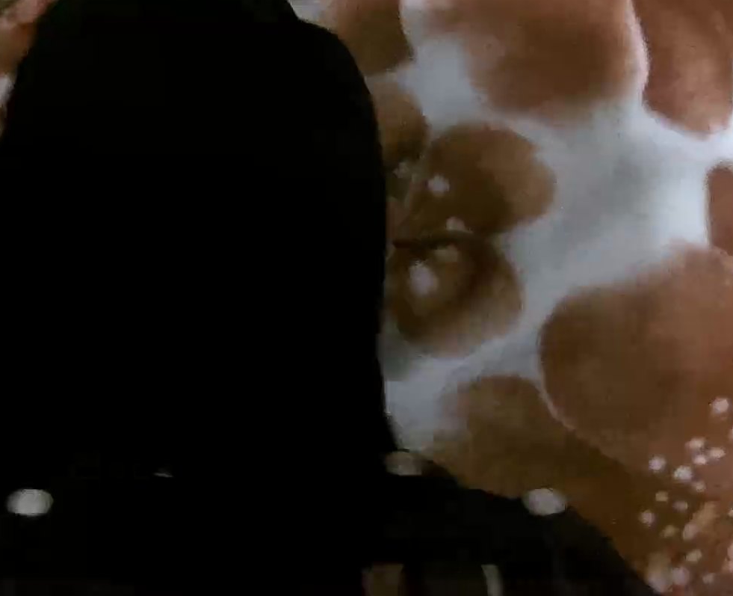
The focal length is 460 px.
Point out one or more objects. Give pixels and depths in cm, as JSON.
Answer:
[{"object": "blanket", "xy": [625, 156], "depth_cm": 10.2}]

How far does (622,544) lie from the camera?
0.10 metres

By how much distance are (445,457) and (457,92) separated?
0.09 meters

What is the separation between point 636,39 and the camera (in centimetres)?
10.1

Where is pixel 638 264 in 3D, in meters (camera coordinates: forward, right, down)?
(0.102, 0.070, -0.007)

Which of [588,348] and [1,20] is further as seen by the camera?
[1,20]

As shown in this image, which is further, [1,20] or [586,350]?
[1,20]

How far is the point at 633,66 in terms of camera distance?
10.2 cm

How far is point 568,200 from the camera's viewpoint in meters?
0.10

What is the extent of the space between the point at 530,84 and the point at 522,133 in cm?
1.5

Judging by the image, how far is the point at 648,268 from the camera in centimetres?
10.1

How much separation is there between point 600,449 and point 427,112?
98 mm

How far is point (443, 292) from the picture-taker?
0.11m

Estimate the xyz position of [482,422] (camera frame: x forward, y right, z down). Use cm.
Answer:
(10.8, 2.9, 3.0)

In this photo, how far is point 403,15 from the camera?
114mm

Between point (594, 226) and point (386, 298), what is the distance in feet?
0.18

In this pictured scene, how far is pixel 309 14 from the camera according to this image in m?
0.12
